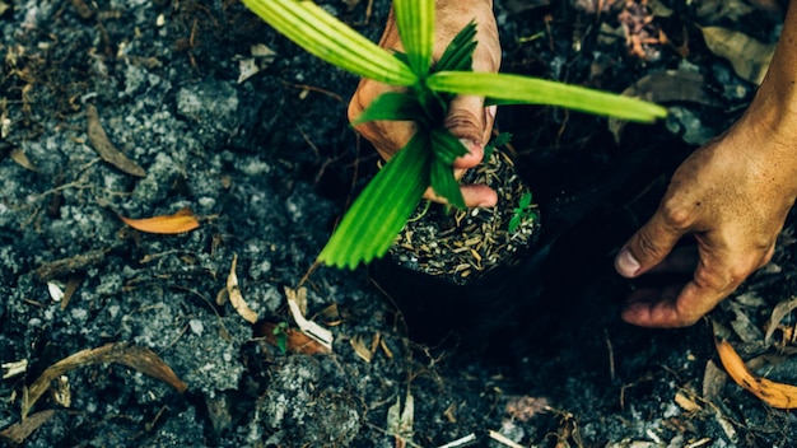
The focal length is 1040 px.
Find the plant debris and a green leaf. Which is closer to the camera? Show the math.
Plant debris: at (102, 357), depth ≈ 82.0 cm
Green leaf: at (545, 94), depth ≈ 51.3 cm
Compare the depths: 51.3 < 82.0
Closer: green leaf
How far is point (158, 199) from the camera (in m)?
0.873
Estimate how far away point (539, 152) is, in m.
0.950
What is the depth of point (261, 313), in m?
0.858
